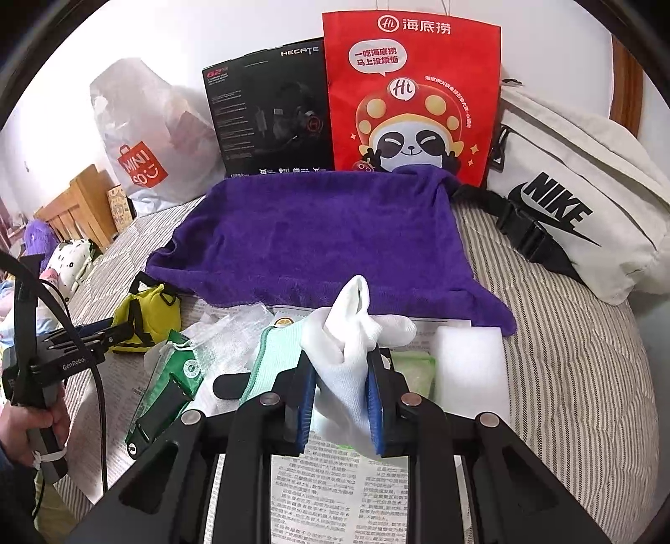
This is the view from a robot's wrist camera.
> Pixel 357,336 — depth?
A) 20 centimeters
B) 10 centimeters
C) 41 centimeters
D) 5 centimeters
B
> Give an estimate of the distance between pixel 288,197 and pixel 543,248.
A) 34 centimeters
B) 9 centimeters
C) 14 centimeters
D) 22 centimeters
A
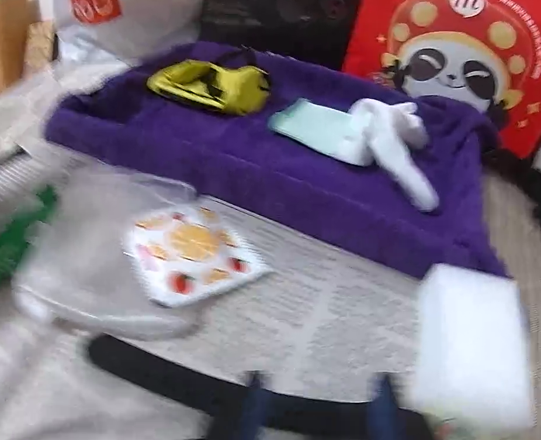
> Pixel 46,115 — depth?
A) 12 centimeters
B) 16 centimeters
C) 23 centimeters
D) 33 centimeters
D
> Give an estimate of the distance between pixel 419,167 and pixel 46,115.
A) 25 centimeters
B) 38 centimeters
B
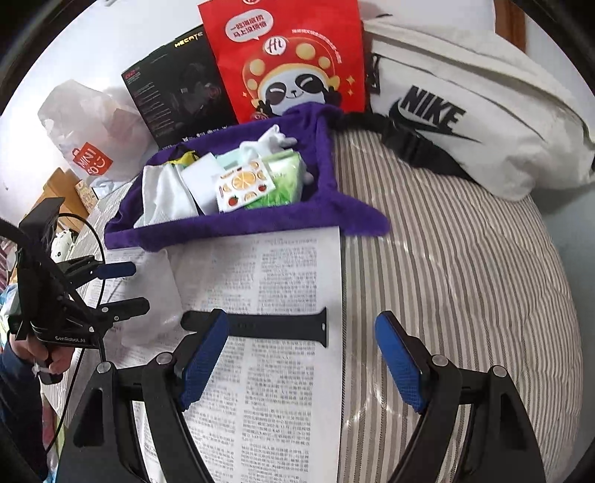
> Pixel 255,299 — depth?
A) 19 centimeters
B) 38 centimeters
A
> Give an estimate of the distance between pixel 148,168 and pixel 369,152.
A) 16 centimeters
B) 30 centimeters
B
